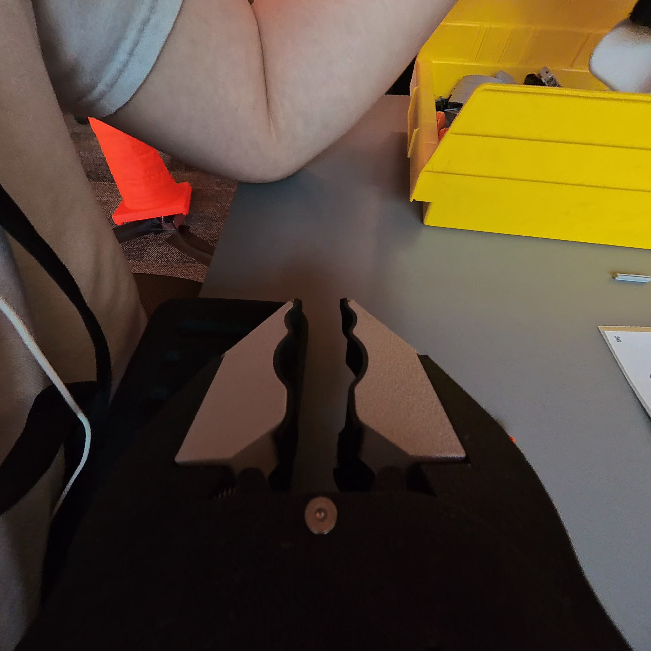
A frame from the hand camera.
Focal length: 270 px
I'd like the distance from the camera to the point at (54, 508). Reply in plain English.
The distance from the camera to the point at (54, 508) is 116 mm.
Camera-to-point at (126, 275) range? Reply in plain English.
The distance between the lens and the point at (126, 275) is 183 mm.
Check whether the point at (127, 460) lies at a greater depth than the point at (90, 334). Return a boolean.
False
depth from camera for the point at (371, 1)
Reply in plain English.
The point at (371, 1) appears at a camera distance of 169 mm.
Going by depth from the camera, is the point at (304, 561) the nearer one relative to the point at (374, 84)? Return a boolean.
True
Determine the distance from the point at (126, 275) to the point at (127, 460). Reply in plain English.
The straight-line distance between the point at (126, 275) and the point at (127, 460) is 161 mm.
